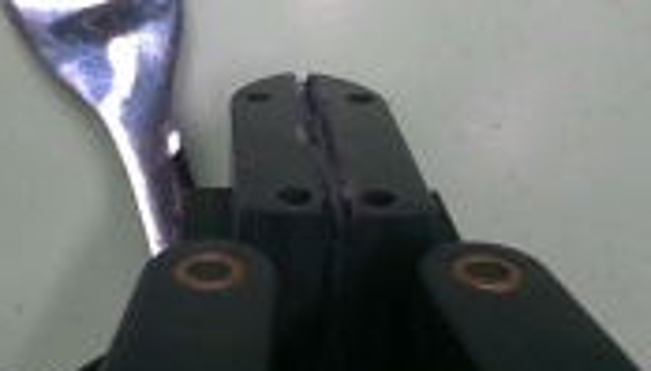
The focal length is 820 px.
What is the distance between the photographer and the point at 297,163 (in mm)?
87

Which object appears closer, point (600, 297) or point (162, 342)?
point (162, 342)

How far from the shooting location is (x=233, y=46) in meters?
0.113

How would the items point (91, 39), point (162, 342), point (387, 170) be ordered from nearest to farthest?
point (162, 342)
point (387, 170)
point (91, 39)

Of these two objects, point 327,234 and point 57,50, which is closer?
point 327,234

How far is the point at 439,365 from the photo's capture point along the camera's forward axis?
7.2 cm

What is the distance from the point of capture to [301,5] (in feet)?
0.382

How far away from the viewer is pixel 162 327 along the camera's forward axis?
0.065m

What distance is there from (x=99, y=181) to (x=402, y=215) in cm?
4.5

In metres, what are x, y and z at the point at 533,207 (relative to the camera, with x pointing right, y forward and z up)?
(0.030, 0.121, -0.003)

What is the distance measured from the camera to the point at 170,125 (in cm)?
10.9

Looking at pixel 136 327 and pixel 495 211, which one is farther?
pixel 495 211

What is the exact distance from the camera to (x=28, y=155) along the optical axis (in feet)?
0.341

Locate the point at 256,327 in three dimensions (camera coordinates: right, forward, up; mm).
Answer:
(-6, 66, -12)

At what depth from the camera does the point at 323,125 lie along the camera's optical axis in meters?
0.094

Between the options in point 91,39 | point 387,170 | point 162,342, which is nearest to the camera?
point 162,342

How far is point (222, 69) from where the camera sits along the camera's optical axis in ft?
0.368

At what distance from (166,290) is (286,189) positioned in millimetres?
19

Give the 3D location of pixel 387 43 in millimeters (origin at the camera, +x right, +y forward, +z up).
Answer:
(9, 119, 21)

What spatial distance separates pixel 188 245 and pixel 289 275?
0.011m

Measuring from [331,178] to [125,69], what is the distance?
38mm

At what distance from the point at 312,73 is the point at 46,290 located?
0.152 feet
